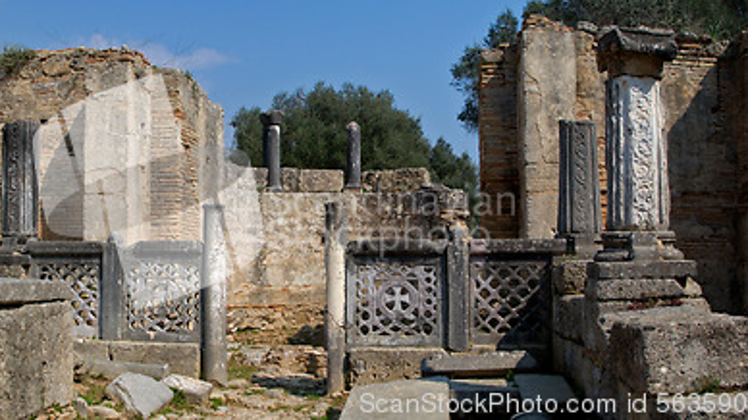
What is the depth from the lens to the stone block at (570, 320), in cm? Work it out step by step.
Edges: (570, 294), (567, 339)
Actual span across the view ≈ 36.8 cm
Span in the image = √((570 − 567)² + (339 − 294)²) = 45 px
Focal length ≈ 730 px
Depth = focal length × actual span ÷ span in the image = 730 × 36.8 ÷ 45 = 597.0 cm
